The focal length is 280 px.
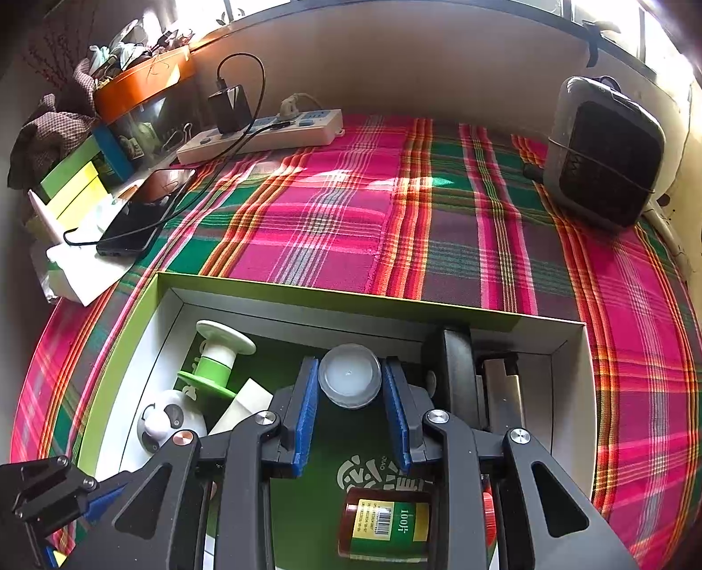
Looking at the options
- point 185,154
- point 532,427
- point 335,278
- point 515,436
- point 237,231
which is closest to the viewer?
point 515,436

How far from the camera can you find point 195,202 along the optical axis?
255 mm

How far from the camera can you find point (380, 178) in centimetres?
23.5

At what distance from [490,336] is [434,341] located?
0.027m

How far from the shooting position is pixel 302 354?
138 millimetres

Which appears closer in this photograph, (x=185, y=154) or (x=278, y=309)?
(x=278, y=309)

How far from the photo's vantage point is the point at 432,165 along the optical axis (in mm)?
245

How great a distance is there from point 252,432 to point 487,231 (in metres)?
0.192

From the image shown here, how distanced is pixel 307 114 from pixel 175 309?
298 mm

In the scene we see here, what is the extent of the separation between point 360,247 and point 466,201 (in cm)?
10.1

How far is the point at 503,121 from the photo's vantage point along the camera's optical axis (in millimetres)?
307

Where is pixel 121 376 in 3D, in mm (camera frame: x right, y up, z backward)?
(-135, -52, -112)

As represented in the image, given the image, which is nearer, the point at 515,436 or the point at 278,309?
the point at 515,436

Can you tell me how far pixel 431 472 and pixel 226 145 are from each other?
0.395 metres

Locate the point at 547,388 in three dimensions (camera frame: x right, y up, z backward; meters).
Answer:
(0.102, -0.052, -0.108)

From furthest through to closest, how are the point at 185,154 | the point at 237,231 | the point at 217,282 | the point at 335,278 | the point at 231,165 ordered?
the point at 185,154, the point at 231,165, the point at 237,231, the point at 335,278, the point at 217,282

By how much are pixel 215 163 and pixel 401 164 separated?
0.813ft

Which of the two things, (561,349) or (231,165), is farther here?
(231,165)

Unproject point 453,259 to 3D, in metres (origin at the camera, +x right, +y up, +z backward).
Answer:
(0.066, 0.017, -0.170)

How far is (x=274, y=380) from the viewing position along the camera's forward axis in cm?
13.1

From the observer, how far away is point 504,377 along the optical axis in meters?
0.107

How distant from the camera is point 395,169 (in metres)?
0.243

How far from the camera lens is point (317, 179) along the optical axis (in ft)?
0.795
